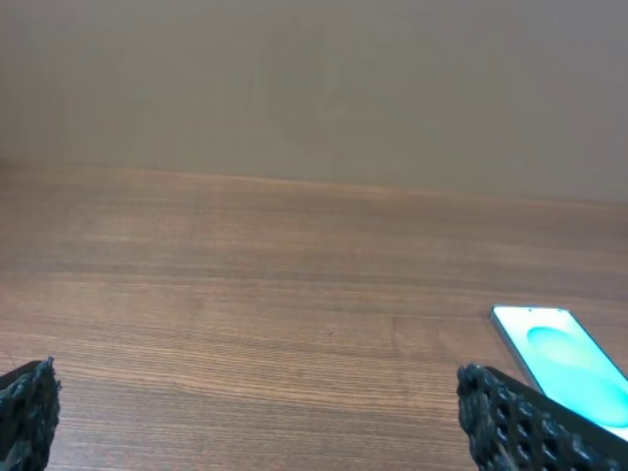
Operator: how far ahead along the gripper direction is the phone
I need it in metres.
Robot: 0.171 m
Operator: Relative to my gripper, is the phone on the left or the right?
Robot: right
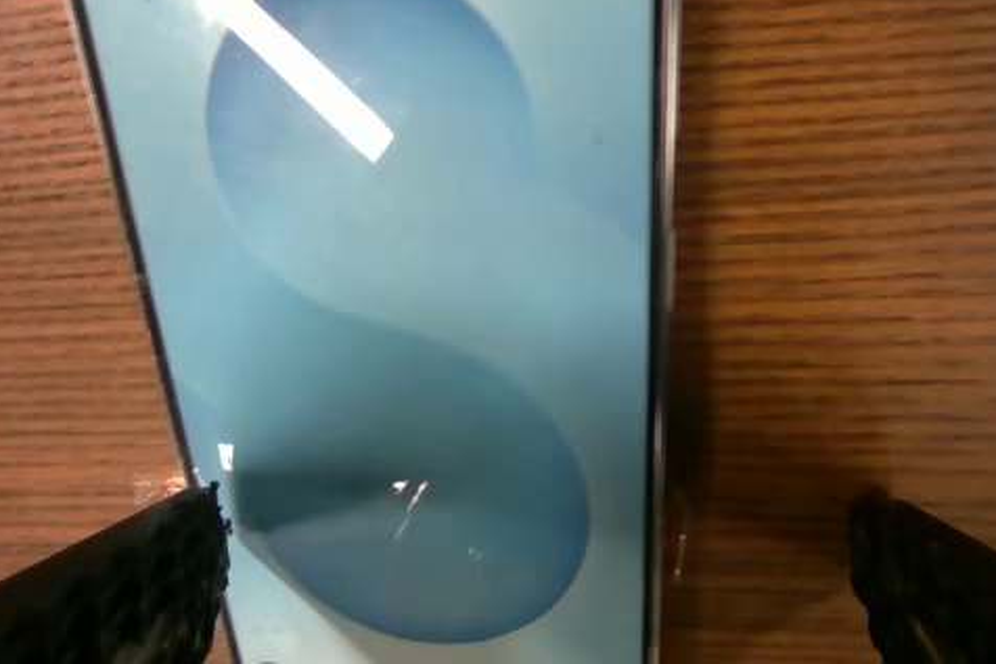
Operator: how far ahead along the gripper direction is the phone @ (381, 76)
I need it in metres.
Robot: 0.012 m
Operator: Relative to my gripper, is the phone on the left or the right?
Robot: left
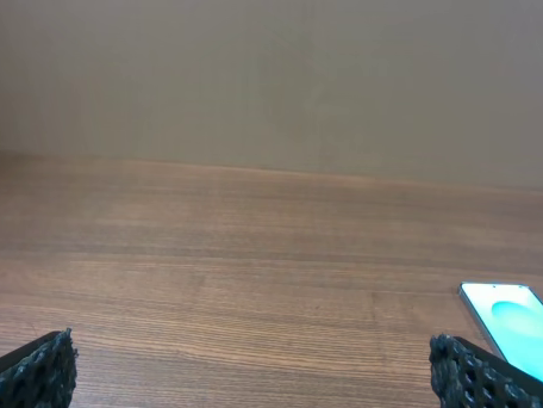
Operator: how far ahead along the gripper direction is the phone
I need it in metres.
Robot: 0.171 m
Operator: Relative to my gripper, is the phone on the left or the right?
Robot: right
